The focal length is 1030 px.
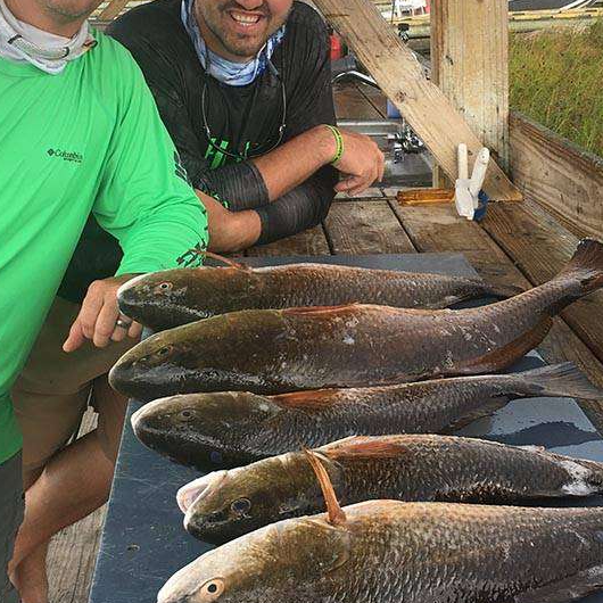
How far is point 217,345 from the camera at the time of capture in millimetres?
2340

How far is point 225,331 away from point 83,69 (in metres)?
1.10

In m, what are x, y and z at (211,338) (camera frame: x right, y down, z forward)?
(-0.21, 0.08, 2.35)

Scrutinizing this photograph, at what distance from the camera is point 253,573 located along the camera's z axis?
159cm

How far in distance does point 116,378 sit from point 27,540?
171 centimetres

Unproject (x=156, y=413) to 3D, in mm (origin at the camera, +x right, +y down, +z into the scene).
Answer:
(-295, 227, 2091)

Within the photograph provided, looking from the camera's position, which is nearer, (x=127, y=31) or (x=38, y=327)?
(x=38, y=327)

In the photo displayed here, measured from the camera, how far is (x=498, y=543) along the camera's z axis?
67.9 inches

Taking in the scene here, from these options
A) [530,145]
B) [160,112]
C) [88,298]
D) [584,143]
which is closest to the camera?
[88,298]

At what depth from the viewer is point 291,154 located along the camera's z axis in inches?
159

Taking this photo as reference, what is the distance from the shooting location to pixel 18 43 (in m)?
2.86

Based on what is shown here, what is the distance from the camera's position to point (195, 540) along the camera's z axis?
187 centimetres

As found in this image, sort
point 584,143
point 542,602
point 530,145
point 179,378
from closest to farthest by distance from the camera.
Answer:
1. point 542,602
2. point 179,378
3. point 530,145
4. point 584,143

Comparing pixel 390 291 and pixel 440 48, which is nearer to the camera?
pixel 390 291

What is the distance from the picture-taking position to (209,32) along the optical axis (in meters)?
3.85

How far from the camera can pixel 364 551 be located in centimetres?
166

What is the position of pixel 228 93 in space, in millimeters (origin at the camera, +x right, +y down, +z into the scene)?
(-286, -808, 4000)

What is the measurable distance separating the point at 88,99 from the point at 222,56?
99cm

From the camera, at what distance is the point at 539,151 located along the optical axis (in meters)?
4.37

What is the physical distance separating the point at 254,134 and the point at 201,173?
34 centimetres

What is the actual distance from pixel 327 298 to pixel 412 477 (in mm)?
919

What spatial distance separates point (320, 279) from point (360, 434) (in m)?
0.74

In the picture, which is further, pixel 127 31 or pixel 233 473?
pixel 127 31
